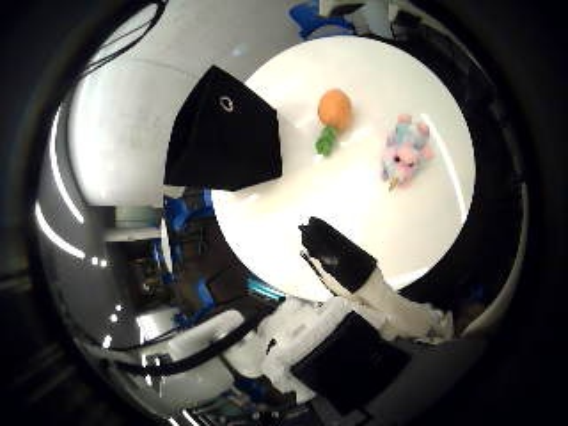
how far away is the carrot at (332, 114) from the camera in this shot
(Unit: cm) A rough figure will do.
approx. 25 centimeters

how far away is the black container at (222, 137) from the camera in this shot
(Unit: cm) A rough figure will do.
approx. 24 centimeters

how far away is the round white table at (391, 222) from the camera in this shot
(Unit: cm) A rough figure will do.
approx. 24 centimeters

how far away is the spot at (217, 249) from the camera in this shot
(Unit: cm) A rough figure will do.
approx. 212 centimeters

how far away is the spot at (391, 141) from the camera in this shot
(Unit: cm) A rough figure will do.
approx. 22 centimeters

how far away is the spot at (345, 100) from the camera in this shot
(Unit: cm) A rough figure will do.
approx. 23 centimeters

